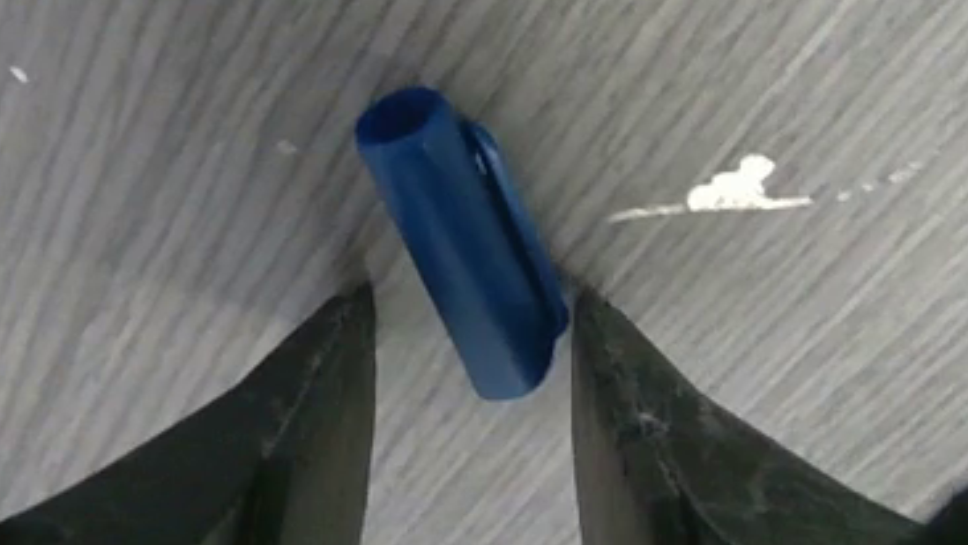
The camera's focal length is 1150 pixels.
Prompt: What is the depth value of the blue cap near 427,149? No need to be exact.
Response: 5 in

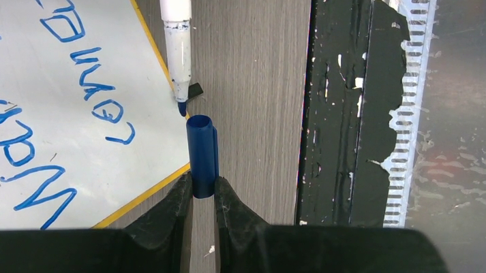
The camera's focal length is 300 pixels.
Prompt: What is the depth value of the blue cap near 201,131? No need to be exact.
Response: 5 in

